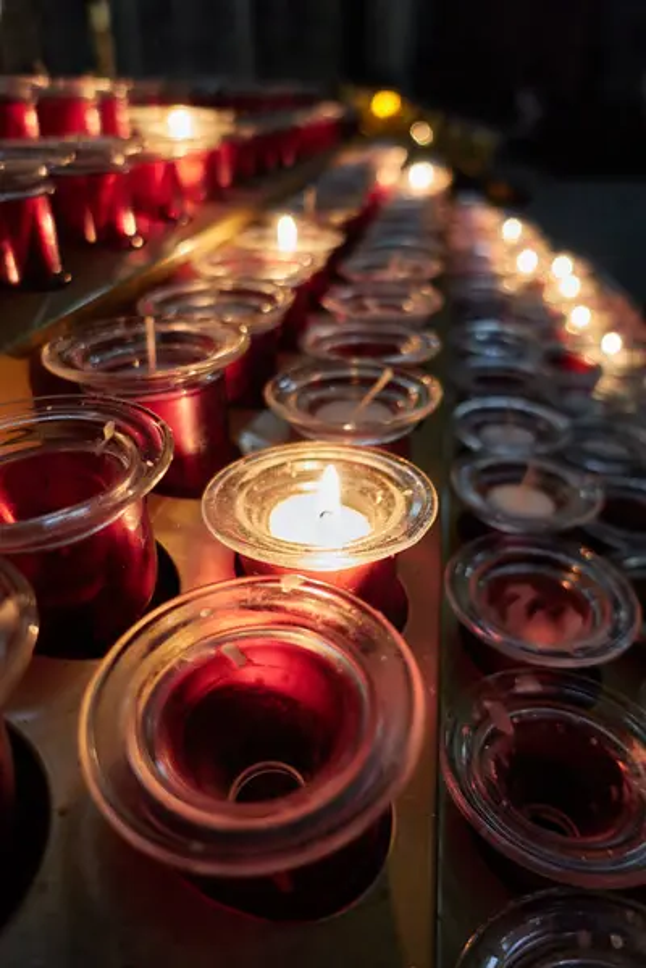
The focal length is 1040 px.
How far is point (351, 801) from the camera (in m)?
0.23
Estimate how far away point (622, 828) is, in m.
0.31
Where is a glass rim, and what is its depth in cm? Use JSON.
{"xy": [281, 812], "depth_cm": 22.4}
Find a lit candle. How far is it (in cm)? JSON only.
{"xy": [318, 517], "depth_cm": 32.5}
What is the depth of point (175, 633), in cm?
26.5
